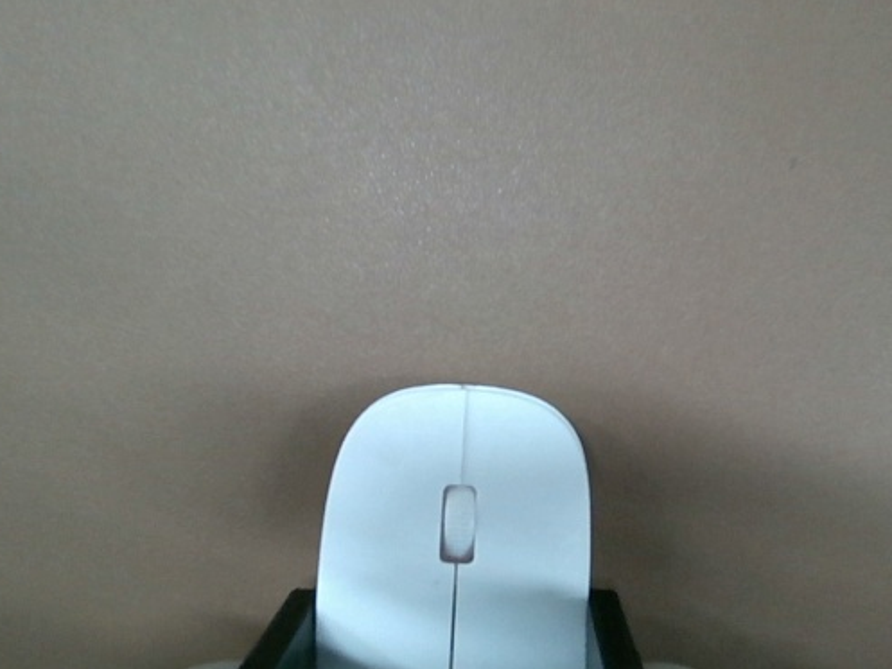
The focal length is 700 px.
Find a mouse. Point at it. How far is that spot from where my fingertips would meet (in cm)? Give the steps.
Where the fingertips would meet: at (452, 625), depth ≈ 16.4 cm
Mouse: at (451, 589), depth ≈ 14.7 cm
Forward = object depth - fingertip depth = 14.7 - 16.4 = -1.7 cm
Right of the fingertips ≈ 0.1 cm
Down from the fingertips ≈ -1.4 cm
Straight-line distance = sqrt(forward^2 + right^2 + down^2) = sqrt((-1.7)^2 + 0.1^2 + (-1.4)^2) = 2.2 cm
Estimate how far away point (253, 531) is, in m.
0.17
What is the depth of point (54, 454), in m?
0.16
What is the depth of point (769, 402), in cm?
16.7
